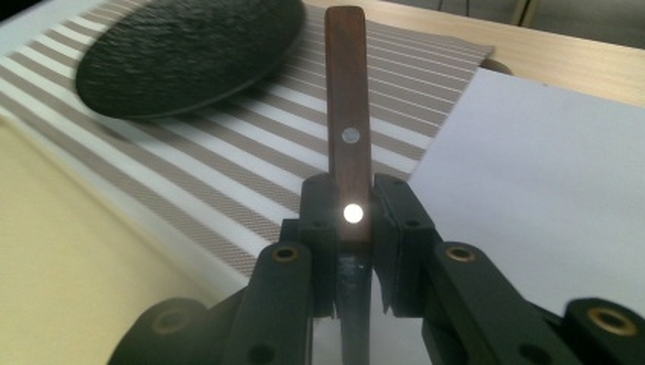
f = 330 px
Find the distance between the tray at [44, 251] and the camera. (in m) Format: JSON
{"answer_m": 0.197}
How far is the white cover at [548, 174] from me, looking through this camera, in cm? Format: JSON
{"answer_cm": 18.8}
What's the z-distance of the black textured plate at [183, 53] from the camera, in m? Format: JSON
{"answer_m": 0.301}
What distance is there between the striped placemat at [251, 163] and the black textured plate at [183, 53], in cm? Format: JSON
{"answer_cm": 15.4}
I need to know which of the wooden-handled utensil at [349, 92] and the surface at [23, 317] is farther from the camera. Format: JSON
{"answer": "surface at [23, 317]"}
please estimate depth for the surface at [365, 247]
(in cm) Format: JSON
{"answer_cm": 8.7}
